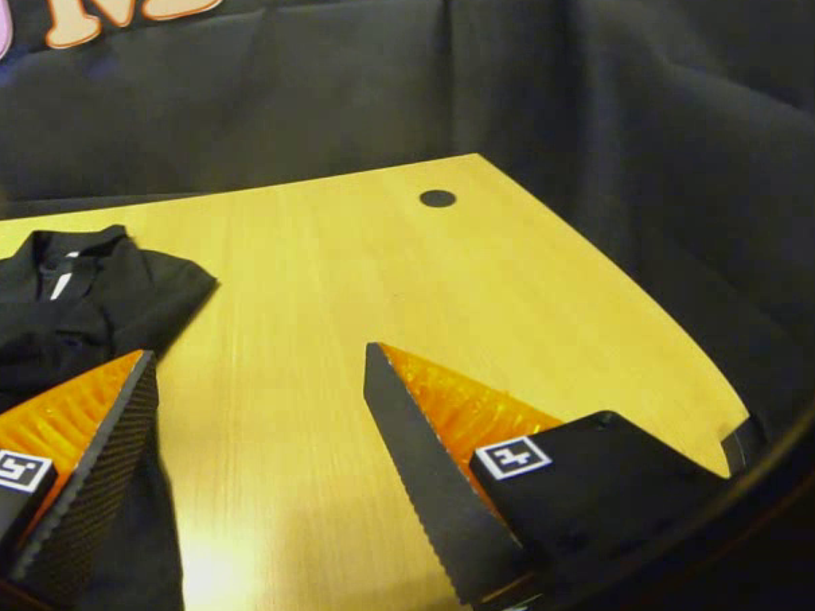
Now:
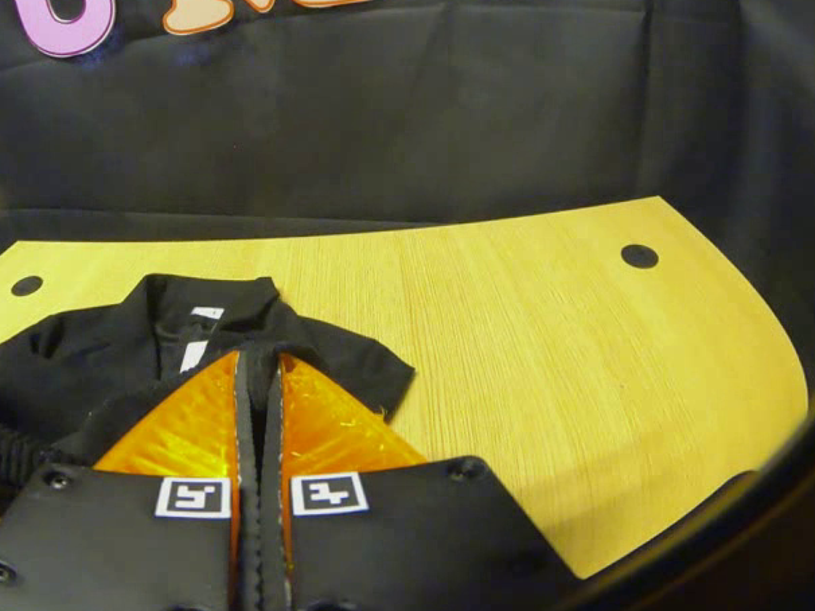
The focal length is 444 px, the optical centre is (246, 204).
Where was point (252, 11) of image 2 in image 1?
[114, 26]
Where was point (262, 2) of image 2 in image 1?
[122, 18]
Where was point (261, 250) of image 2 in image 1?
[125, 213]
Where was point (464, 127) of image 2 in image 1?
[289, 107]
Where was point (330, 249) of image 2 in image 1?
[176, 208]
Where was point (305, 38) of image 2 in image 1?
[157, 45]
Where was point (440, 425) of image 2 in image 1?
[232, 319]
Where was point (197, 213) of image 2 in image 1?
[82, 196]
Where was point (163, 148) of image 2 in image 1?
[52, 143]
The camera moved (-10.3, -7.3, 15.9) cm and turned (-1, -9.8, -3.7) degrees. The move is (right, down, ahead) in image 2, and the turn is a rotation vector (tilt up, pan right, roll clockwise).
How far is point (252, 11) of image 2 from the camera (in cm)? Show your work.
Match in image 1: (114, 26)
Lens distortion: too large to triangulate
Depth ~ 62.1 cm
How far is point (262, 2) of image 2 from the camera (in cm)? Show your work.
Match in image 1: (122, 18)
Lens distortion: too large to triangulate
Depth ~ 61.0 cm
